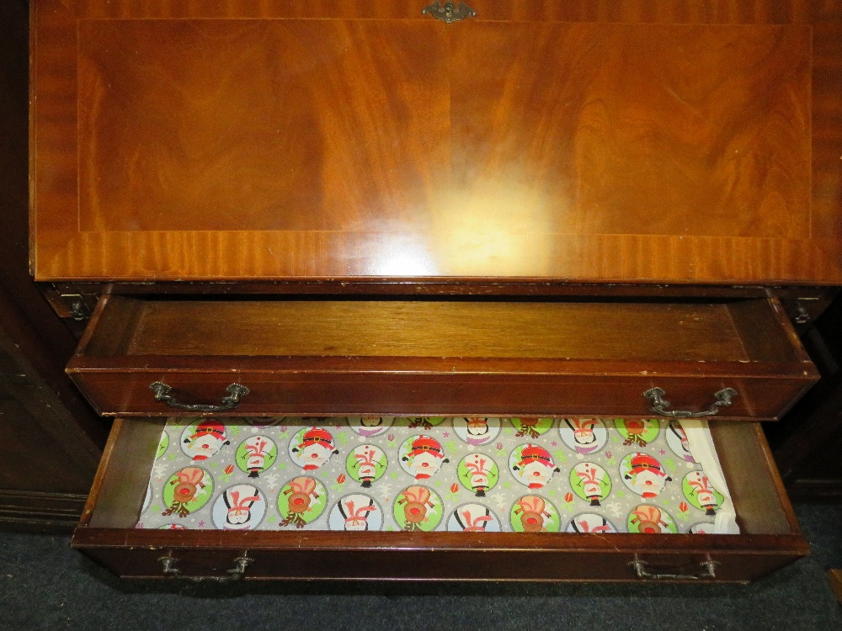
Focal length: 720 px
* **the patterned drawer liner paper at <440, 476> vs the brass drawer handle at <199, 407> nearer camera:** The brass drawer handle
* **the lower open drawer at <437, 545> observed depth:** 66 cm
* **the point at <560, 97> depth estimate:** 71 cm
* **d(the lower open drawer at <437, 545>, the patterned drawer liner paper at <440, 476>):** 14 cm
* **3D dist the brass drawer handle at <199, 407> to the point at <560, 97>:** 46 cm
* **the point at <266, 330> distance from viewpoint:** 77 cm
